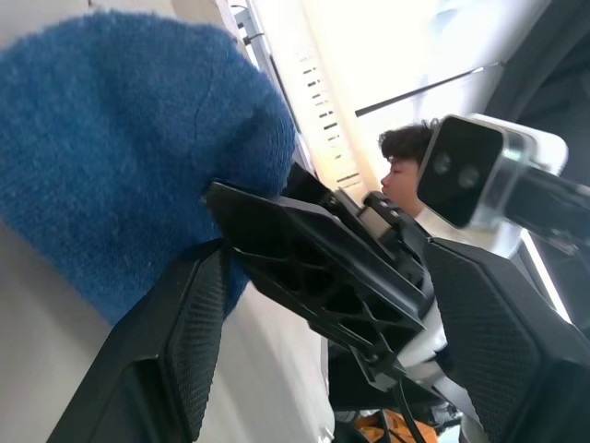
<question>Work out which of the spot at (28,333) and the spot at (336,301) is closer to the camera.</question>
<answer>spot at (28,333)</answer>
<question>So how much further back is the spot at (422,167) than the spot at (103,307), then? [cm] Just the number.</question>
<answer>6.2</answer>
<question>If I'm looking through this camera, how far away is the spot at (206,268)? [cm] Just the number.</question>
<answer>8.0</answer>
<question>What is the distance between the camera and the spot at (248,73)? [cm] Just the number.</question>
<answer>8.7</answer>
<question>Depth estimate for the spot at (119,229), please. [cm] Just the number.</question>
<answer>8.4</answer>
